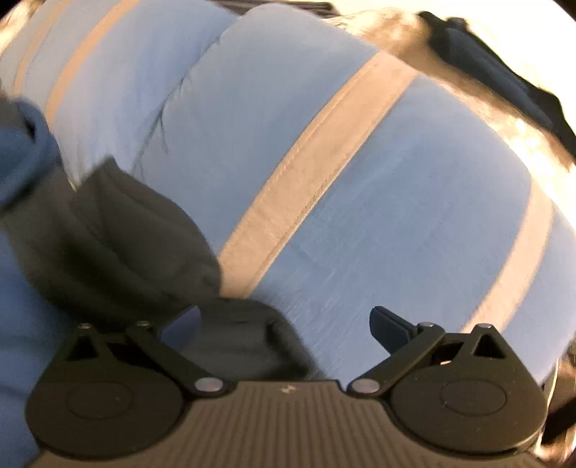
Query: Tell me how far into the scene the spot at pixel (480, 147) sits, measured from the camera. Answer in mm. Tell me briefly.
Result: Roughly 169 mm.
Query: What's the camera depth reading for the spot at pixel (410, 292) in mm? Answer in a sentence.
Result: The camera is 188 mm from the spot at pixel (410, 292).
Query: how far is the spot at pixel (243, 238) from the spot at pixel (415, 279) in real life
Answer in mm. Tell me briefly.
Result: About 137 mm, straight-line.
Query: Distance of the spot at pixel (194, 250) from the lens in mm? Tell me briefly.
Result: 205 mm or so.
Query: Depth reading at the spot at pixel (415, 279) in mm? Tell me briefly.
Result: Close to 186 mm.
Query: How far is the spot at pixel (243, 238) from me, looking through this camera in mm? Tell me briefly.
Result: Somewhere near 209 mm.
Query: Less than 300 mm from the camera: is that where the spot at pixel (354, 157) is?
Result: Yes
